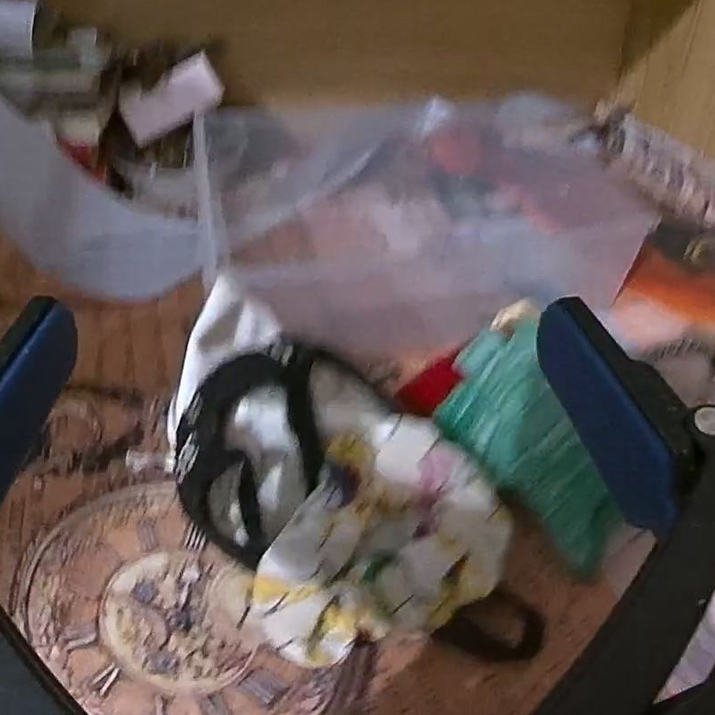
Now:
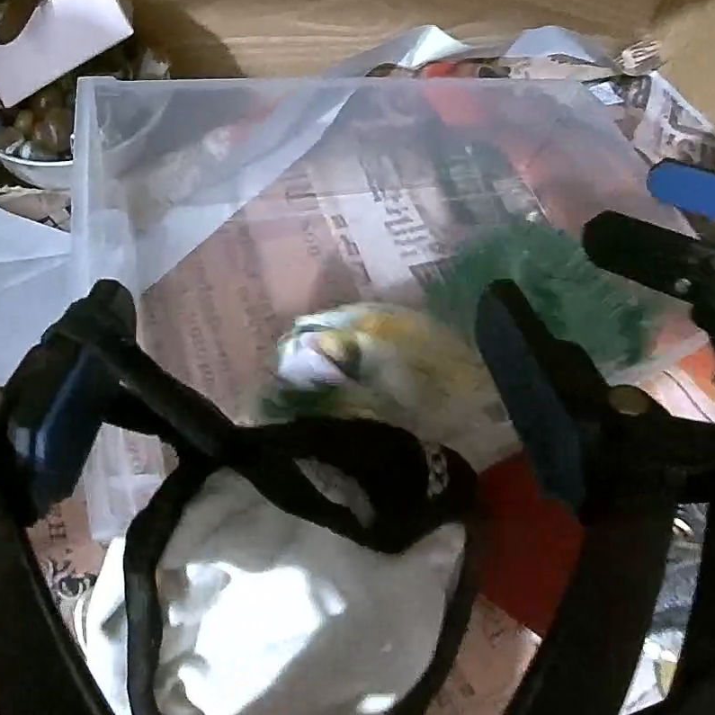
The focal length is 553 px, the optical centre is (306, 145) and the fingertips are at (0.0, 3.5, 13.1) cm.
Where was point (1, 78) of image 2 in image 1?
[136, 123]
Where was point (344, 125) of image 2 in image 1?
[373, 167]
